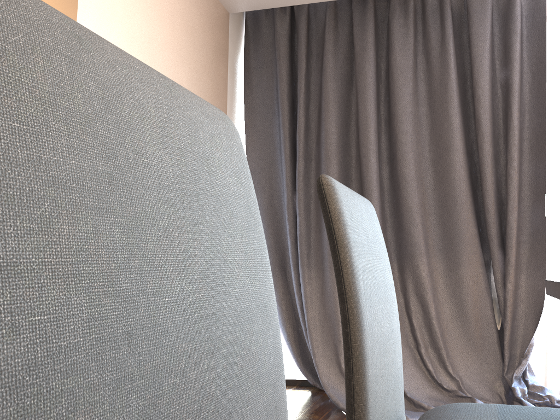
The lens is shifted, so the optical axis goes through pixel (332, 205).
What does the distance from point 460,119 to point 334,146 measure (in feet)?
2.68

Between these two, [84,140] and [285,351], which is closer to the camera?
[84,140]

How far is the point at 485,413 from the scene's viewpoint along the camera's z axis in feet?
3.32

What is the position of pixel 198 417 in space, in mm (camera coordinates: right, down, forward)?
(-92, 145, 330)

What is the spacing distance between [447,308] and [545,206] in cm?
86

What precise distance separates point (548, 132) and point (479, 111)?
1.63 feet

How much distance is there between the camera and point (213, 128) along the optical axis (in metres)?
0.46

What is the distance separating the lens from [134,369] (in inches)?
11.0

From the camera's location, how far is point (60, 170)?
26 cm

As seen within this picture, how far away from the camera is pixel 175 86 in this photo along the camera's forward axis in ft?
1.39

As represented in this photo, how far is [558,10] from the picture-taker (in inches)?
126

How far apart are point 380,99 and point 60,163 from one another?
123 inches

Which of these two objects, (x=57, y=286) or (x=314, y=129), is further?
(x=314, y=129)

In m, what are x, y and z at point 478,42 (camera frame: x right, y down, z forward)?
(0.93, -1.03, 3.07)

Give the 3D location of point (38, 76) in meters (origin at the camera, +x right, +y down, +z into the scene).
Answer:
(-0.16, -0.07, 0.27)

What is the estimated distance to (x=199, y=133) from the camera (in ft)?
1.39

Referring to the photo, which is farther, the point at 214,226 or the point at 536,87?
the point at 536,87

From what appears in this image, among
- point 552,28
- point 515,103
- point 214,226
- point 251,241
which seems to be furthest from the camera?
point 552,28

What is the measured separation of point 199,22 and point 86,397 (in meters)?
2.89

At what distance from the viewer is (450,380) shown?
2.83m

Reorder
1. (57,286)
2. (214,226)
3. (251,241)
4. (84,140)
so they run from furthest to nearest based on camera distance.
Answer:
(251,241), (214,226), (84,140), (57,286)

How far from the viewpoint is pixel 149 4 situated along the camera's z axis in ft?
7.59

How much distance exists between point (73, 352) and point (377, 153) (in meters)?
2.90
